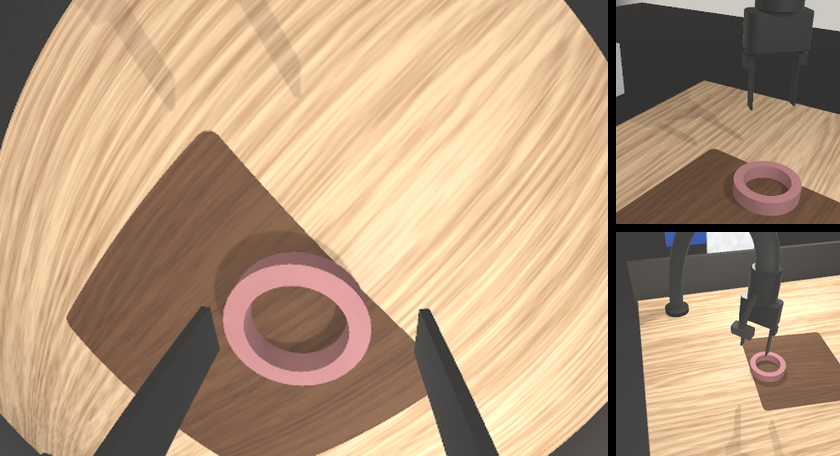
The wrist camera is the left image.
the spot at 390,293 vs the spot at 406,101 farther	the spot at 390,293
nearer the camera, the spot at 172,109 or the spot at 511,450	the spot at 172,109
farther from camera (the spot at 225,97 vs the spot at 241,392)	the spot at 241,392
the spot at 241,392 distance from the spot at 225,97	25.5 centimetres
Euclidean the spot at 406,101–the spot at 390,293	14.1 centimetres
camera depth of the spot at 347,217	21.3 centimetres
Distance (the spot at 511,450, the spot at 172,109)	55.6 centimetres
